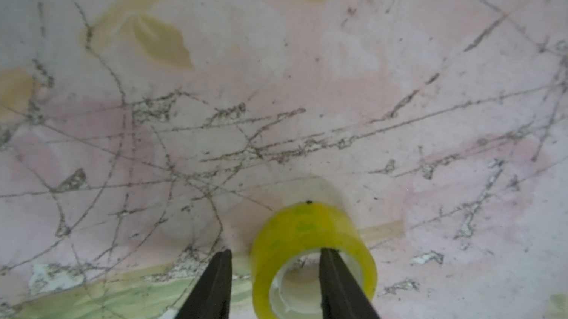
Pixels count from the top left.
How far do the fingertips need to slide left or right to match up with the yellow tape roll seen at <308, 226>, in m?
right by 0.012 meters
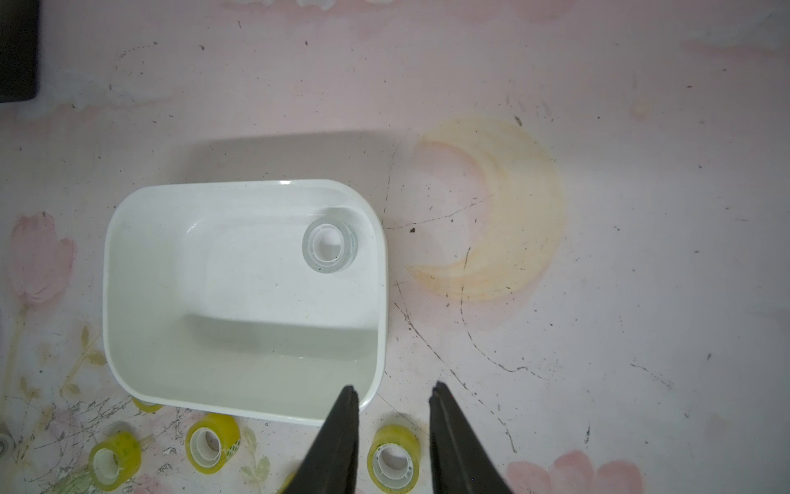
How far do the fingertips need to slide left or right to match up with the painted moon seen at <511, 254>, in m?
right by 0.101 meters
